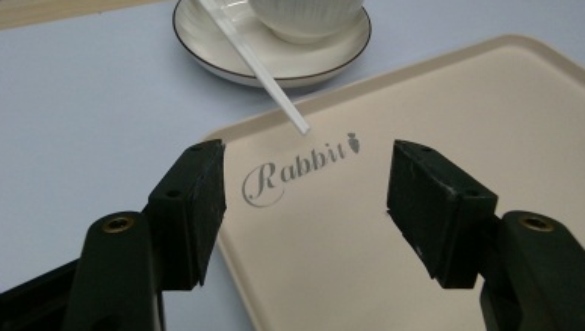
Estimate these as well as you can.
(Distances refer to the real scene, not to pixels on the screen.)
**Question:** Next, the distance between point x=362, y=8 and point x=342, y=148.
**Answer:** Approximately 16.0 centimeters

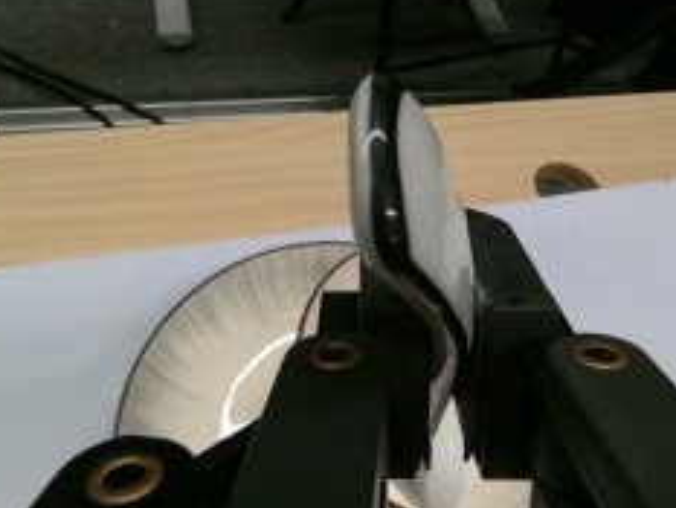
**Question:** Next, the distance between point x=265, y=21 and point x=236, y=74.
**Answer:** Approximately 18.0 centimeters

